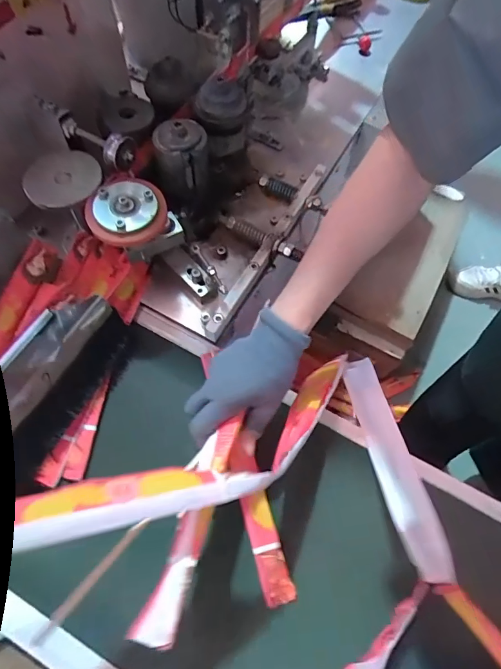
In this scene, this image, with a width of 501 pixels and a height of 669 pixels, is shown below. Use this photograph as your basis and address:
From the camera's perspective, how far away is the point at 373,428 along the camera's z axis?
0.481 metres

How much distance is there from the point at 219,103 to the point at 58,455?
1.462ft

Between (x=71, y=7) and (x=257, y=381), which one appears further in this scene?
(x=71, y=7)

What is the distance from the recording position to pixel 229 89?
49.9 centimetres

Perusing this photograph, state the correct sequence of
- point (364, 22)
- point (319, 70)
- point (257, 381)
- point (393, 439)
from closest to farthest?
1. point (257, 381)
2. point (393, 439)
3. point (319, 70)
4. point (364, 22)

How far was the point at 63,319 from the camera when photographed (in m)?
0.416

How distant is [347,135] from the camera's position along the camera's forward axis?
67.8 centimetres

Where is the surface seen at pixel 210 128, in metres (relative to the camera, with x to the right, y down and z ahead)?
(-0.051, -0.261, 0.506)

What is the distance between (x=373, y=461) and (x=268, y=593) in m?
0.175

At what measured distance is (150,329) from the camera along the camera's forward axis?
51.4cm

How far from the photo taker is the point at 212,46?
533mm

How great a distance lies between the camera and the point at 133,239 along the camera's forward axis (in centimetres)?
42.3

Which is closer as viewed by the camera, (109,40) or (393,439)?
(393,439)

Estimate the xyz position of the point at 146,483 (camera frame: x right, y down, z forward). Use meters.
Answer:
(-0.074, 0.106, 0.285)

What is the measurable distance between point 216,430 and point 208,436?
0.010 m

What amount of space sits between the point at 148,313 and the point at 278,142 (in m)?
0.363

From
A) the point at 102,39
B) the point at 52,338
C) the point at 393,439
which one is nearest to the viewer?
the point at 52,338

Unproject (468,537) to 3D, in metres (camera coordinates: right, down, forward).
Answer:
(0.327, 0.305, 0.600)

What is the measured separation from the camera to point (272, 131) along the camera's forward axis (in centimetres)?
65.7

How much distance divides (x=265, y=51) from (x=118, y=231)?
1.269 ft

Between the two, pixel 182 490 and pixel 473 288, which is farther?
pixel 473 288

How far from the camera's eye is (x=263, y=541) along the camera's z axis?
41.8 centimetres

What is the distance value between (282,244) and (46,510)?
39.9 centimetres
